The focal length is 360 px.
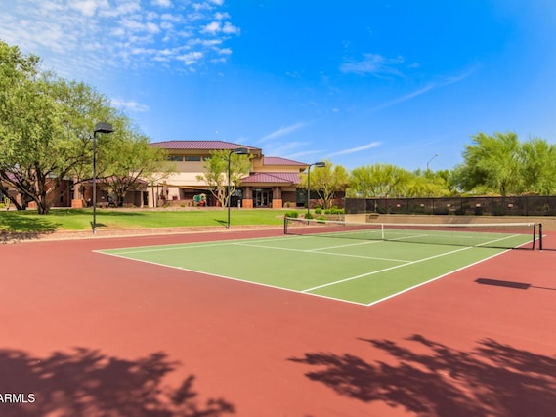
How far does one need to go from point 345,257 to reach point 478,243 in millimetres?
10189

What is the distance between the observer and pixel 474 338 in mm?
5316

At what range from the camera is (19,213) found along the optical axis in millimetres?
26742

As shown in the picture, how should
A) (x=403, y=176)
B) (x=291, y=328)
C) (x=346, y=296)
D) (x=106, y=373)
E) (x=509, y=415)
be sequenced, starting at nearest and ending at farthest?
(x=509, y=415), (x=106, y=373), (x=291, y=328), (x=346, y=296), (x=403, y=176)

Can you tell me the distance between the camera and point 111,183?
149 feet

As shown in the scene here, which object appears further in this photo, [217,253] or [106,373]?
[217,253]

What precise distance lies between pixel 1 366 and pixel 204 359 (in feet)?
7.79

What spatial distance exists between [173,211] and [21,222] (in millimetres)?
18893

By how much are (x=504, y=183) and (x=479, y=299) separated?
126ft

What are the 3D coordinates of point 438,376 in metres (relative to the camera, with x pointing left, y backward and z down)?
(-1.82, -4.10, 1.91)

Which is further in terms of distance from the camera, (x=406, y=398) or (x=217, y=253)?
(x=217, y=253)

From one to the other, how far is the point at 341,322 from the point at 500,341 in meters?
2.30

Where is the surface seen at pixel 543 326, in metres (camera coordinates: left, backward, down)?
(-4.31, -5.84, 1.92)

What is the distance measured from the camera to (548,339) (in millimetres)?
5284

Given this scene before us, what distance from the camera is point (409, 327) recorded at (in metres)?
5.77

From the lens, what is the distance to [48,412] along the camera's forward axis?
132 inches

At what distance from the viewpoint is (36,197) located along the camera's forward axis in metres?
26.8

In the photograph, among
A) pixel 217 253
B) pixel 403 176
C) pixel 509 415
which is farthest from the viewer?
pixel 403 176

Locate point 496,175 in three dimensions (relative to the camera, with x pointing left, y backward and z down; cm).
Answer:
(-2347, -3860, -355)

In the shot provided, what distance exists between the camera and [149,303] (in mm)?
7124

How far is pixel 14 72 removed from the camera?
18815 millimetres

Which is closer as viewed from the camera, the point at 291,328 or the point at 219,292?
the point at 291,328

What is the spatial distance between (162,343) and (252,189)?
49.5 metres
